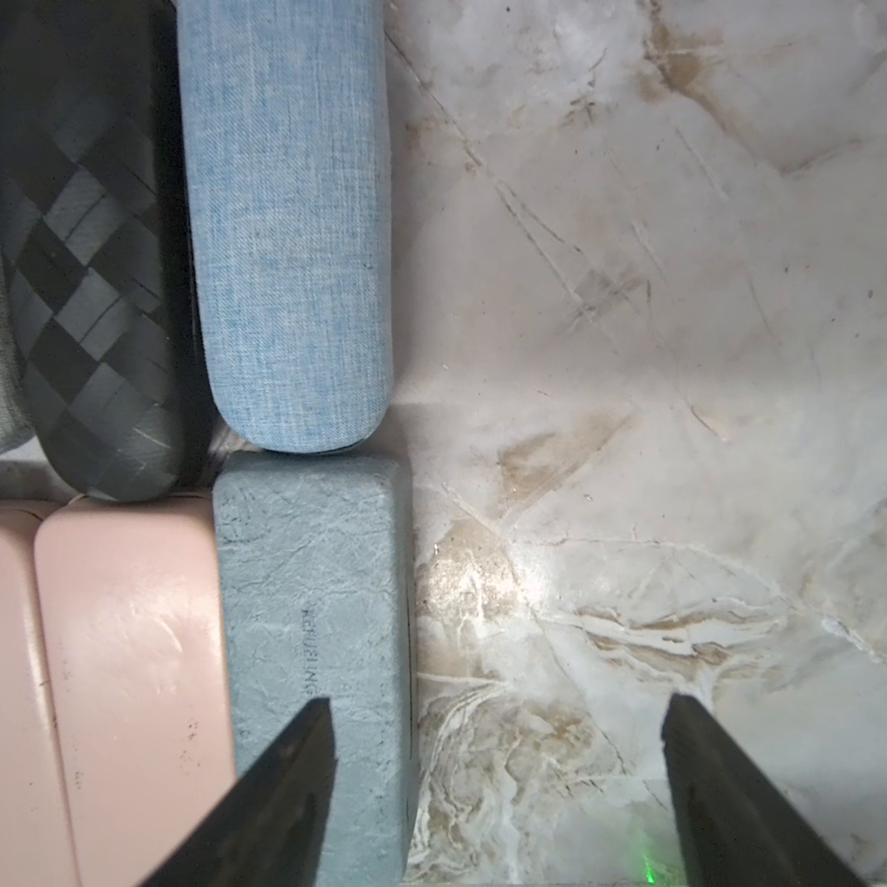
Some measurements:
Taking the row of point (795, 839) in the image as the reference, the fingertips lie above it.
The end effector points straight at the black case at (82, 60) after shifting 0.125 m to the left and 0.116 m up.
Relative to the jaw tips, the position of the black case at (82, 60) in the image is higher.
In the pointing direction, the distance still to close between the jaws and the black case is 0.113 m.
